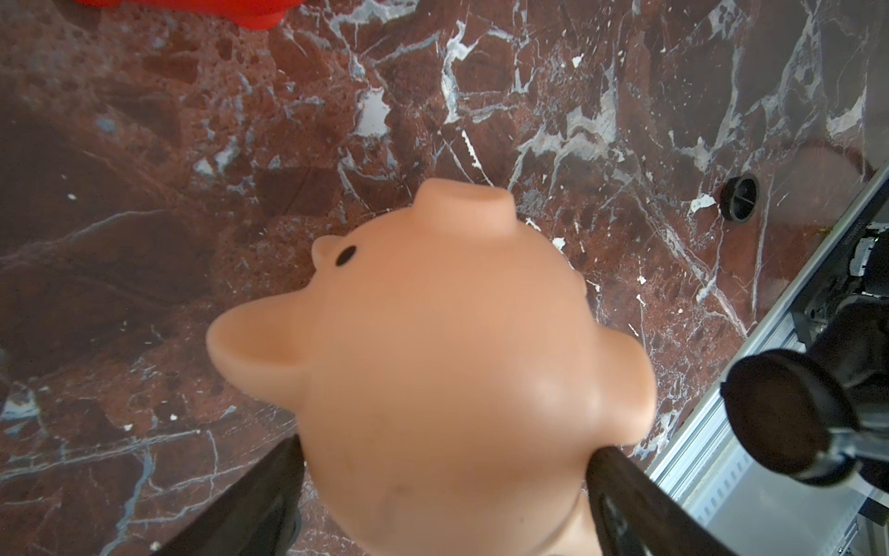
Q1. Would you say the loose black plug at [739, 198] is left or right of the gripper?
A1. right

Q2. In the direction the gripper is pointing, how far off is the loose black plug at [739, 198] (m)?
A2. 0.176 meters

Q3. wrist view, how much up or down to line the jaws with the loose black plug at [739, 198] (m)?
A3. up 0.031 meters

